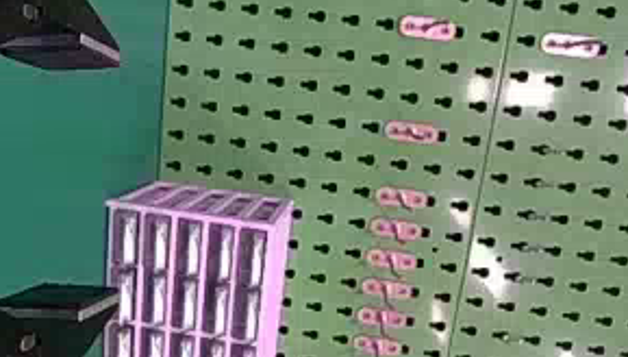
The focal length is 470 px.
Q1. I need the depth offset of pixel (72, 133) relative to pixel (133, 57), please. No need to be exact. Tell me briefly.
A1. Roughly -105mm.

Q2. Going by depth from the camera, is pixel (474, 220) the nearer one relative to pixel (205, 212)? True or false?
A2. false

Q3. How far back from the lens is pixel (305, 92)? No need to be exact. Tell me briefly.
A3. Roughly 701mm from the viewpoint.

